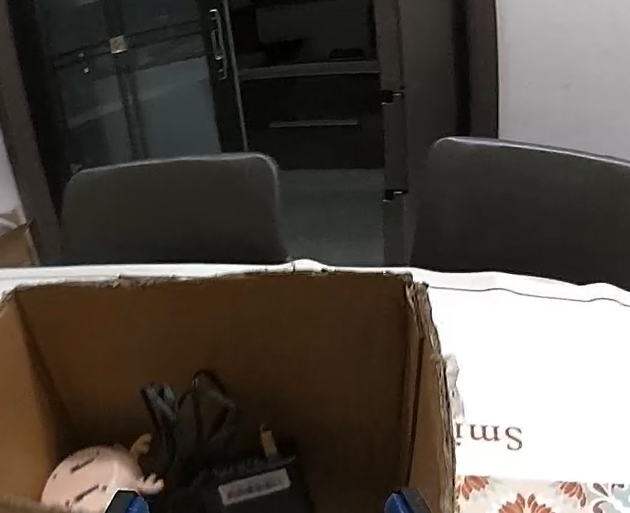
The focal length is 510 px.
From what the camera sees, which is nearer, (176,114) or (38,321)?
(38,321)

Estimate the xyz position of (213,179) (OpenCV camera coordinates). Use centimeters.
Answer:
(-13.3, -10.6, 67.4)

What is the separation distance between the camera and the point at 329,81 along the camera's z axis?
3.15 m

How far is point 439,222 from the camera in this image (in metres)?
0.72

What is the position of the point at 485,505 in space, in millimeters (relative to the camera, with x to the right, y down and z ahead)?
(111, 149, 279)

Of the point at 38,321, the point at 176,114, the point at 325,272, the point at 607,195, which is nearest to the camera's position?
the point at 325,272

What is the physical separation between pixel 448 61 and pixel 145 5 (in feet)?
2.95

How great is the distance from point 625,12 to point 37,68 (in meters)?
1.76

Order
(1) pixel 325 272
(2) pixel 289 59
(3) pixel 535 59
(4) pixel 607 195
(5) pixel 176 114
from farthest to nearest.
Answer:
1. (2) pixel 289 59
2. (5) pixel 176 114
3. (3) pixel 535 59
4. (4) pixel 607 195
5. (1) pixel 325 272

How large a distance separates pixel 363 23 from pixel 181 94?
2018 millimetres

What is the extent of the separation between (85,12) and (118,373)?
5.091 feet

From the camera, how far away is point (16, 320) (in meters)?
0.26

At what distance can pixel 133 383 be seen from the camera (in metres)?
0.28

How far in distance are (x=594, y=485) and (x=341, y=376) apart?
7.74 inches

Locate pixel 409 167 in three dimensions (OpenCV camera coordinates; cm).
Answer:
(29.8, -28.9, 159.5)

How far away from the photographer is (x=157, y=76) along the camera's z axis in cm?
147.2

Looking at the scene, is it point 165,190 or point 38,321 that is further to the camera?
point 165,190

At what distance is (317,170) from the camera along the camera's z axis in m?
3.40

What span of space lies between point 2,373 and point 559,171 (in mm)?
702

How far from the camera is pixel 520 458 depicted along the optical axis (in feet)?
1.03

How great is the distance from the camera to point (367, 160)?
129.63 inches

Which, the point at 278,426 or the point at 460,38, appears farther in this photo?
the point at 460,38

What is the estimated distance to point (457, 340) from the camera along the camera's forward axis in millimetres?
446
